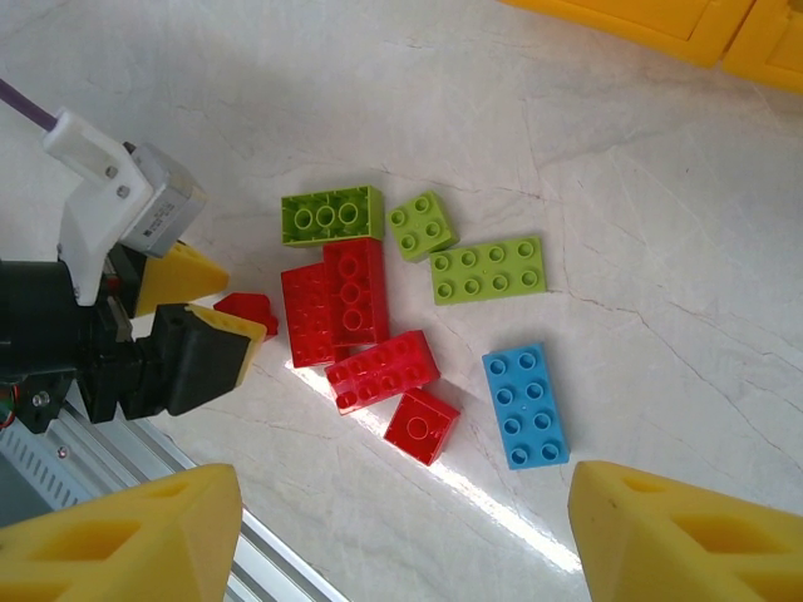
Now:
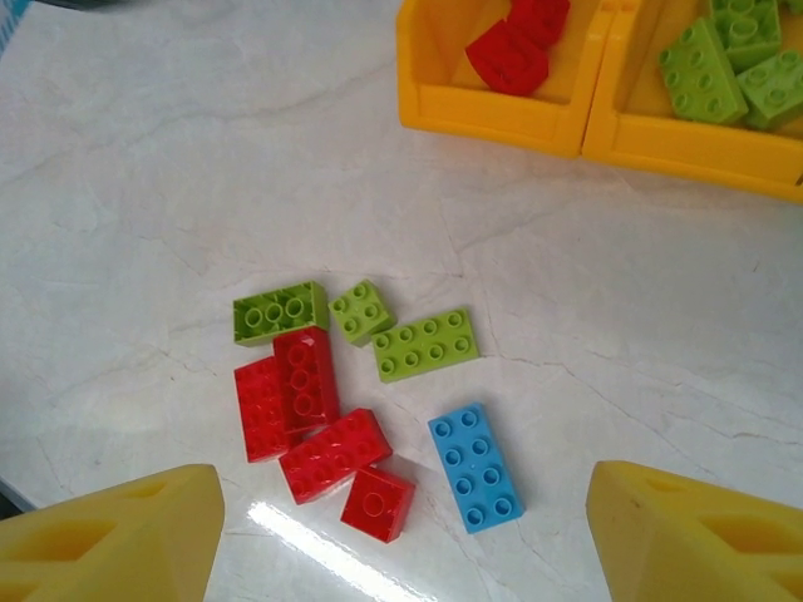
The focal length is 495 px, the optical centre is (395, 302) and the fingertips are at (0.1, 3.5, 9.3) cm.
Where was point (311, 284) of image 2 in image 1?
[368, 188]
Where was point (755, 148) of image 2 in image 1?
out of view
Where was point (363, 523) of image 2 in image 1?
[405, 444]
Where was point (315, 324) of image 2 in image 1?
[370, 235]
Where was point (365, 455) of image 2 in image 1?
[413, 380]
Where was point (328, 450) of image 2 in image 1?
[375, 369]
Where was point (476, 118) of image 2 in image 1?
[591, 0]
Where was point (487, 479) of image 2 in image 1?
[537, 423]
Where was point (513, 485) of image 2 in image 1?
[563, 431]
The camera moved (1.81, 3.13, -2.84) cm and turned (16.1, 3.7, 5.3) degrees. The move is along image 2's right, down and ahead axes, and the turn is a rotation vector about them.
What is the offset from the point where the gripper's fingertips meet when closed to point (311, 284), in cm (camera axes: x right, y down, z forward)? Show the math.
Same point in image 1: (368, 188)
Lens distortion: small
Corrected for the turn = (368, 188) rotated by (-16.1, -3.7, -5.3) degrees = (333, 333)
Shift in y = 333 - 284 = 49 px
Pixels from centre = 333 - 302 = 31 px
Depth = (focal length * move down - pixels from centre * move ahead) / shift = (495 * 3.13 - 31 * (-2.84)) / 49 = (1549.35 - (-88.04)) / 49 = 1637.39 / 49 = 33.4 cm
Right of the camera = (x - centre x) * depth / focal length = (311 - 395) * 33.4 / 495 = -5.7 cm
Down from the camera = (y - centre y) * depth / focal length = (284 - 302) * 33.4 / 495 = -1.2 cm
From the fingertips = (right, down, depth) - fingertips = (-5.7, -1.2, 33.4) - (0.1, 3.5, 9.3) = (-5.8, -4.7, 24.1) cm
Between the fingers? no
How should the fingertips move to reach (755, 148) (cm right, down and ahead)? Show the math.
Same point in image 1: out of view, so can't triangulate
Depth by eye ≈ 23.9 cm
Right of the camera ≈ 17.6 cm
Down from the camera ≈ -7.6 cm
From the fingertips = (right, down, depth) - fingertips = (17.6, -7.6, 23.9) - (0.1, 3.5, 9.3) = (17.5, -11.1, 14.6) cm
Between the fingers? no
